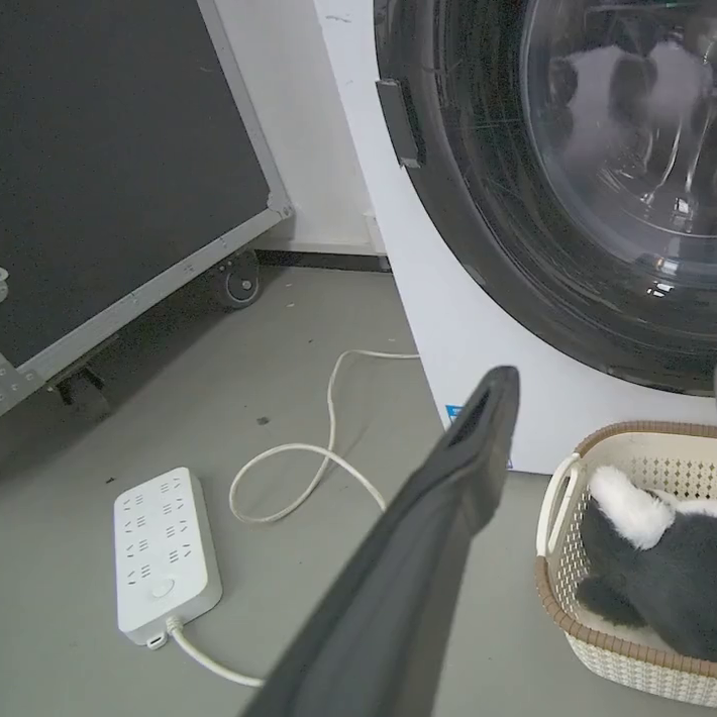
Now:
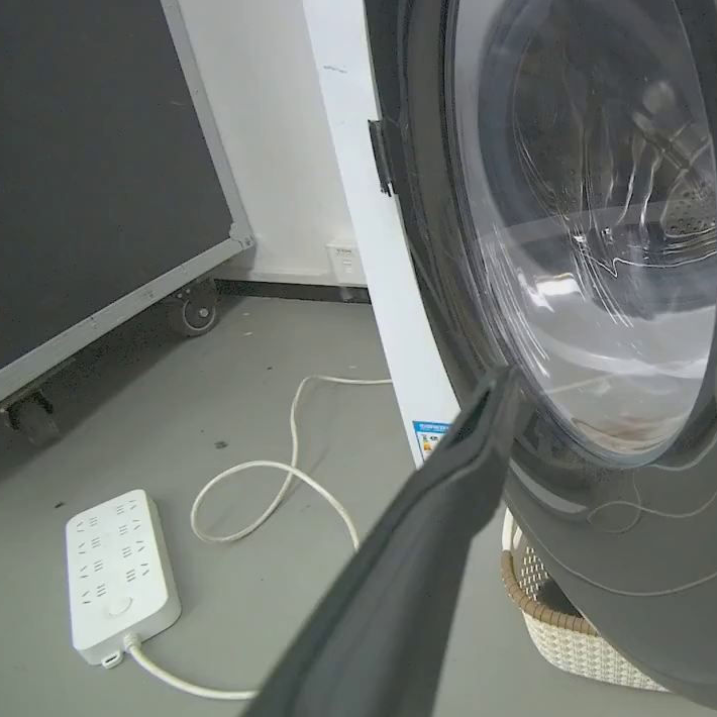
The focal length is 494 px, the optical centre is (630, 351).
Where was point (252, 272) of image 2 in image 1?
[293, 242]
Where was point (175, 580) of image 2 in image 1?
[216, 561]
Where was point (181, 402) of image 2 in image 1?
[225, 376]
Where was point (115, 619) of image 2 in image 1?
[158, 601]
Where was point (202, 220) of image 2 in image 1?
[231, 195]
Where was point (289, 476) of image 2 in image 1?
[325, 459]
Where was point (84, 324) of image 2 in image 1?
[125, 301]
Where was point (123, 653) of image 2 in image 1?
[167, 636]
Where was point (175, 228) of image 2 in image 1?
[211, 200]
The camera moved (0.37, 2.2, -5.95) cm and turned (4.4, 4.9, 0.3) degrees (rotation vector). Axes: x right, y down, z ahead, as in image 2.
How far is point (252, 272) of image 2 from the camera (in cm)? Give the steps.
Same point in image 1: (293, 242)
Lens distortion: too large to triangulate
Depth ≈ 114.5 cm
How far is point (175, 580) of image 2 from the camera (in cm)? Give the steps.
Same point in image 1: (216, 561)
Lens distortion: too large to triangulate
Depth ≈ 57.7 cm
